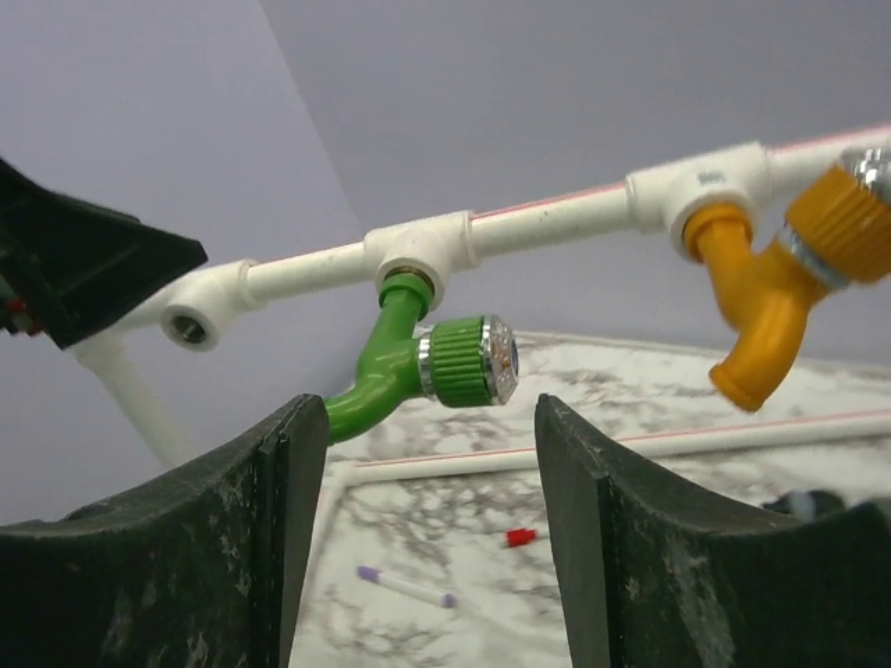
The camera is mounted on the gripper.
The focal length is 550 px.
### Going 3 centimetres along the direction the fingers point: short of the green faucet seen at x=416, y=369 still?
Yes

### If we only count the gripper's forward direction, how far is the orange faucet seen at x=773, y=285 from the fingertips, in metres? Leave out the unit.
0.051

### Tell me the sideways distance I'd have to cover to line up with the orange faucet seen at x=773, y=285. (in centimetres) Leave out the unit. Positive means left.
-11.7

